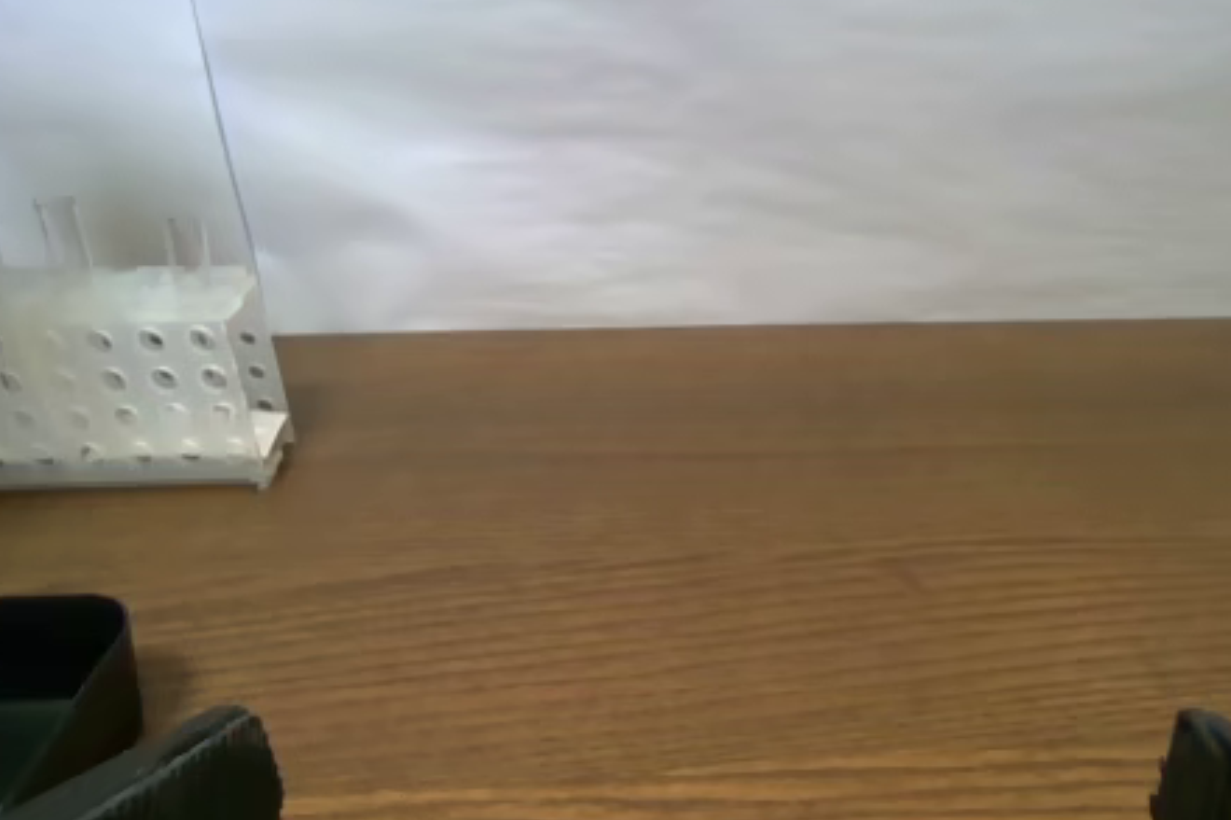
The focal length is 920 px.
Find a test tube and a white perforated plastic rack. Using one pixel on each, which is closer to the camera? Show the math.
Test tube: pixel (62, 233), depth: about 55.0 cm
White perforated plastic rack: pixel (68, 376), depth: about 41.4 cm
Comparison: 41.4 < 55.0
Closer to the camera: white perforated plastic rack
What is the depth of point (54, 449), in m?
0.431
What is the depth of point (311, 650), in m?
0.355
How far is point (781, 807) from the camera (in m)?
0.301
